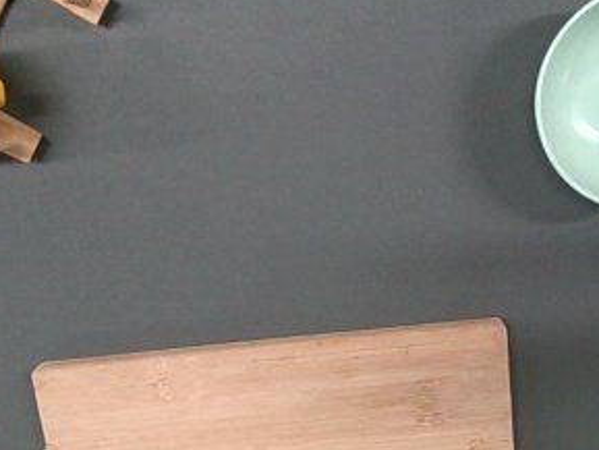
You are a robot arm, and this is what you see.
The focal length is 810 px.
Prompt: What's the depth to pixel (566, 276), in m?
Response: 0.547m

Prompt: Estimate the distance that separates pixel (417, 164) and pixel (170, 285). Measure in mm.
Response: 189mm

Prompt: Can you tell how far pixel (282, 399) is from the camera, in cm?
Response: 55.9cm

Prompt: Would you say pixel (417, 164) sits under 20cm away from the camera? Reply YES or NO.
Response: NO

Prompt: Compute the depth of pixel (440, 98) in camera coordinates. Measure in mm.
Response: 530mm

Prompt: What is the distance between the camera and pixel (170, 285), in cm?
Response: 56.2cm

